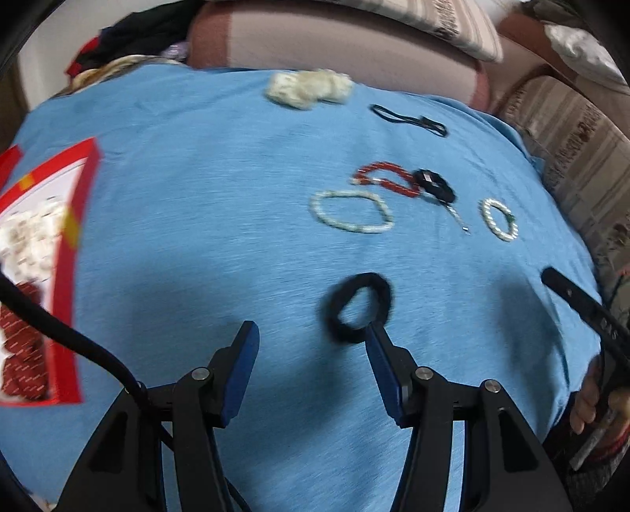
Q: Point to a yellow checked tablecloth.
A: Not visible
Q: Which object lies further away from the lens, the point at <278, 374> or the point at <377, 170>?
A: The point at <377, 170>
